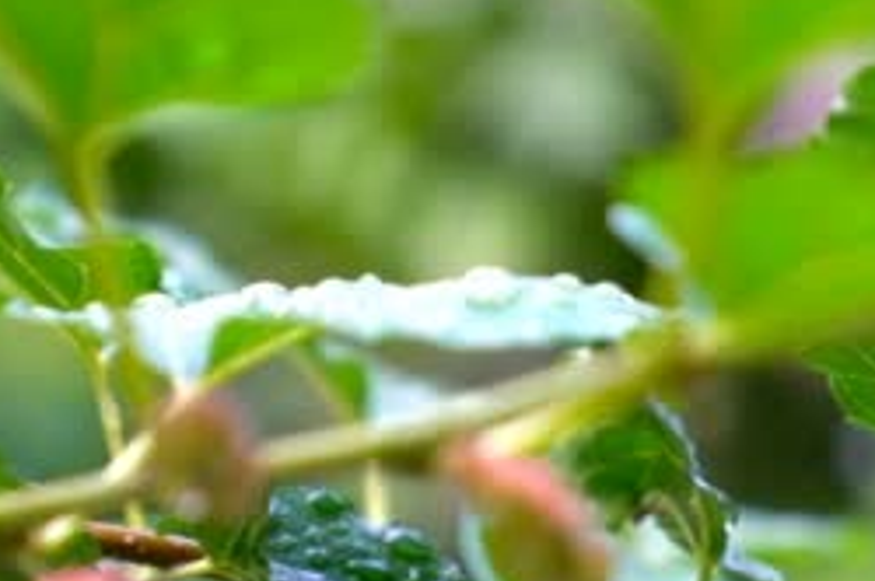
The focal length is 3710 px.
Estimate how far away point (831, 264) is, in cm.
30.5
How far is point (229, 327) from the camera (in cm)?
35.7
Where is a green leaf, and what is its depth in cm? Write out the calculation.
Location: (369, 316)
Opposite edges: (19, 316), (656, 309)
Apparent size = √((656 - 19)² + (316 - 309)²) = 637 px
Physical size ≈ 6.1 cm
Depth = focal length · physical size / apparent size = 3710 · 6.1 / 637 = 35.5 cm
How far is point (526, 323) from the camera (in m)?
0.34
